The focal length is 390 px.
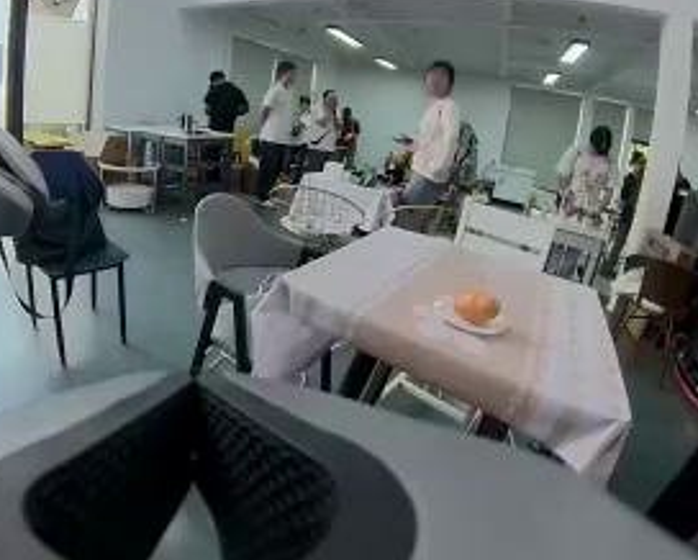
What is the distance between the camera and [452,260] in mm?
1215

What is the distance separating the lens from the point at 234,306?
106.9 centimetres

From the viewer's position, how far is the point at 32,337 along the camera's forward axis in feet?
4.629

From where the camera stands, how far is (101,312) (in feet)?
5.811

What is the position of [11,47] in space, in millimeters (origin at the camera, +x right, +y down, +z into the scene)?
(-3379, -2333, 2470)

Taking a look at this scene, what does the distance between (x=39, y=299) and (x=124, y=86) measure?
11.285 feet

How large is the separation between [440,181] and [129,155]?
3.097 m

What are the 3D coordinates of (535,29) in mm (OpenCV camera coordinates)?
(2341, -2658, 3980)

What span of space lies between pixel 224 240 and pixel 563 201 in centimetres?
334.1

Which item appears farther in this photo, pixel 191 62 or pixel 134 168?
pixel 191 62

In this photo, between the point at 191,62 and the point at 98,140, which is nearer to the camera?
the point at 98,140

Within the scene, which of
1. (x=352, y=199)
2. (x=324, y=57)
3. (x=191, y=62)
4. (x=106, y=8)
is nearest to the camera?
(x=352, y=199)

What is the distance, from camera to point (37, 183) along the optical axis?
16.1 centimetres

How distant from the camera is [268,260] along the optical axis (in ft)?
4.850

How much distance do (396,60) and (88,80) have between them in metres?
5.062

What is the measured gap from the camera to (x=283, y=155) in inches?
166.47

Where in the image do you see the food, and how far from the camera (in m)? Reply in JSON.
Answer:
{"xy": [478, 309], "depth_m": 0.820}

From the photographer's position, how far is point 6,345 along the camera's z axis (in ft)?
4.282
